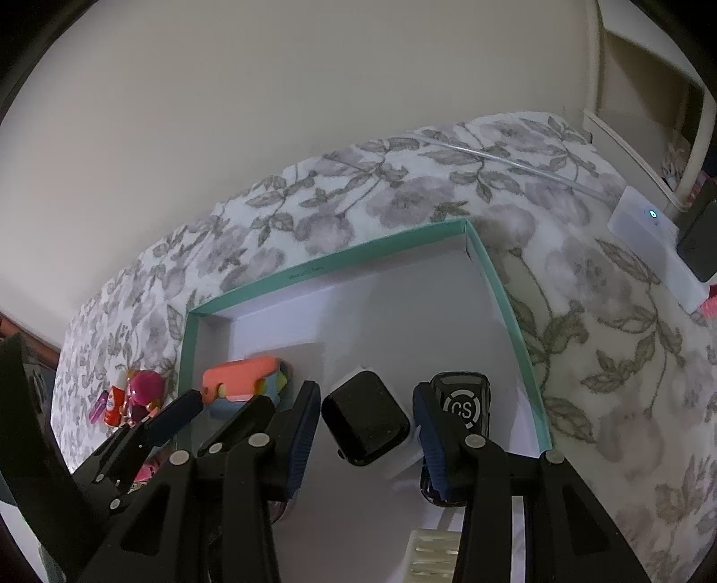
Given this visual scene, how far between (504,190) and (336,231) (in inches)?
6.04

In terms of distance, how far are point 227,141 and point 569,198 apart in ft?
1.29

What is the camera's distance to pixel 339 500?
5.44 inches

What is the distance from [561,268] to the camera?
0.16 metres

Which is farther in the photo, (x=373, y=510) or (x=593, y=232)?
(x=593, y=232)

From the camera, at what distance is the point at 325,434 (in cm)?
15.9

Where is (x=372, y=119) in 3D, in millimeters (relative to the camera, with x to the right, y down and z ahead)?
(10, -239, 275)

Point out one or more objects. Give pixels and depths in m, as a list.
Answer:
- black smartwatch (365,424): 0.107 m
- black key fob (462,404): 0.118 m
- box floor (403,305): 0.180 m

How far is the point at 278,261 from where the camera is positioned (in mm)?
237

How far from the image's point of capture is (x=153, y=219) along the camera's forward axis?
0.35m

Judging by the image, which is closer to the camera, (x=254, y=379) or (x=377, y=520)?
(x=377, y=520)

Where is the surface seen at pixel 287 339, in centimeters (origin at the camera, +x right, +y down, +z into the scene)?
(-5.6, 1.8, 19.6)

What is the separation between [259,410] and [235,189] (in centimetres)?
33.1

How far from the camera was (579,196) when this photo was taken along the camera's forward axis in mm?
175

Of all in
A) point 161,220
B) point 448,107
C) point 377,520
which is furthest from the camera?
point 161,220

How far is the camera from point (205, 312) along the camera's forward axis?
212 millimetres

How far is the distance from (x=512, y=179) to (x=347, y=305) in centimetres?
18.7

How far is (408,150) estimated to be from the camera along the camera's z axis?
10.05 inches
